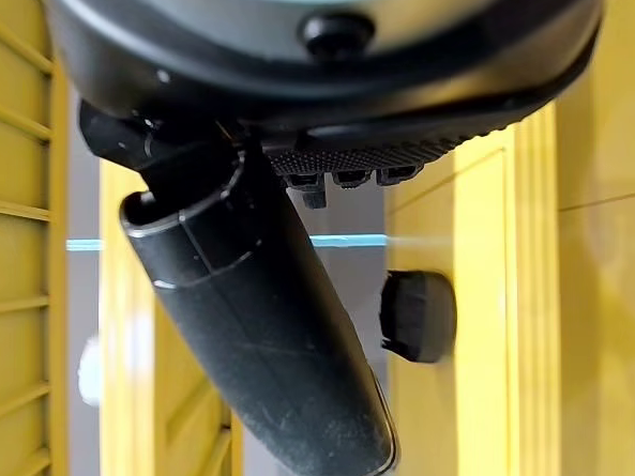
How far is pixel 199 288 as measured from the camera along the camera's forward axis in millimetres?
61

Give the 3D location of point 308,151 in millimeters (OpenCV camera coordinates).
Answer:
(-2, -19, 70)

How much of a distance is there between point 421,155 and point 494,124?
0.016m

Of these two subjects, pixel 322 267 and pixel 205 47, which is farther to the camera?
pixel 322 267

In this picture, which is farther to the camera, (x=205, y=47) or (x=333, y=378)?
(x=333, y=378)

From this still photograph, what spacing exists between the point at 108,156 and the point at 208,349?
0.140 feet

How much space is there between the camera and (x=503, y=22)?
5.1 cm

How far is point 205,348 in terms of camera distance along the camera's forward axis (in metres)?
0.066

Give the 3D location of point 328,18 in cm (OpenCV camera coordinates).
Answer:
(0.1, -3.0, 4.6)

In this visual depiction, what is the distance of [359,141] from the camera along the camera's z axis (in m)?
0.068

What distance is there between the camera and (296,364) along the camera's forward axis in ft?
0.228

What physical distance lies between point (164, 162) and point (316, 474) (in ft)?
0.267

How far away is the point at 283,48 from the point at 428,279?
0.414m

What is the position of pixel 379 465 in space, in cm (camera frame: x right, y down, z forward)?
(1.7, 6.1, 8.5)

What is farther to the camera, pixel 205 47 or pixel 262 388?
pixel 262 388

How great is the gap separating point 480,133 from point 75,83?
0.076m

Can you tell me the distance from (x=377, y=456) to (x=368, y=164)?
7.7cm

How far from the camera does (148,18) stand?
0.143 feet

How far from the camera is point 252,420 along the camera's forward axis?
71mm

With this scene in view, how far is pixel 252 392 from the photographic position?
0.228 feet

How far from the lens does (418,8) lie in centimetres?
4.7
